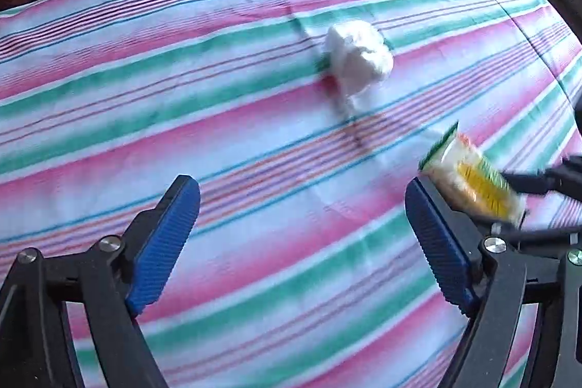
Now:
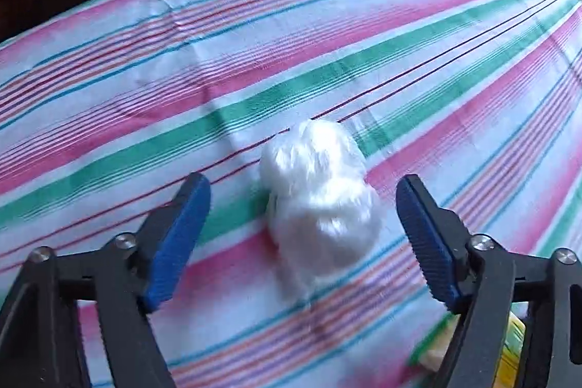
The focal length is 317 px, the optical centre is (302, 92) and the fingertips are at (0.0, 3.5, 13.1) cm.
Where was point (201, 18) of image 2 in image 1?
out of view
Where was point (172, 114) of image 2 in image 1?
[270, 17]
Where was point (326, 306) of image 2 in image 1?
[362, 125]
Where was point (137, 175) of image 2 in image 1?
[249, 44]
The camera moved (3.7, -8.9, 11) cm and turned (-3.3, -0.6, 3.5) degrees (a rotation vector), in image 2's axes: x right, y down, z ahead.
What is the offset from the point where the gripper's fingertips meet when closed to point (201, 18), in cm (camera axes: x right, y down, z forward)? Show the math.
Match in image 1: out of view, so can't triangulate
Estimated depth ≈ 18.6 cm
Right of the camera ≈ -6.2 cm
Down from the camera ≈ -4.6 cm
Offset = (right, down, depth) - fingertips = (-6.2, -4.6, 18.6) - (0.0, 3.5, 13.1) = (-6.2, -8.1, 5.5) cm
Between the fingers? no
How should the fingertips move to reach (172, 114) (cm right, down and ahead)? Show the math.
Match in image 1: (270, 17)
Lens distortion: small
Without the rotation = (270, 17) rotated by (3.3, 0.6, -3.5) degrees = (268, 0)
Shift in y = 0 - 114 = -114 px
Pixels from centre = 0 - 92 = -92 px
Depth = (focal length · move down - pixels from centre · move ahead) / shift = (317 · (-8.9) - (-92) · 11) / (-114) = (-2821.3 - (-1012)) / (-114) = -1809.3 / (-114) = 15.9 cm
Right of the camera ≈ -6.9 cm
Down from the camera ≈ 1.2 cm
Offset = (right, down, depth) - fingertips = (-6.9, 1.2, 15.9) - (0.0, 3.5, 13.1) = (-6.9, -2.3, 2.8) cm
Between the fingers? no
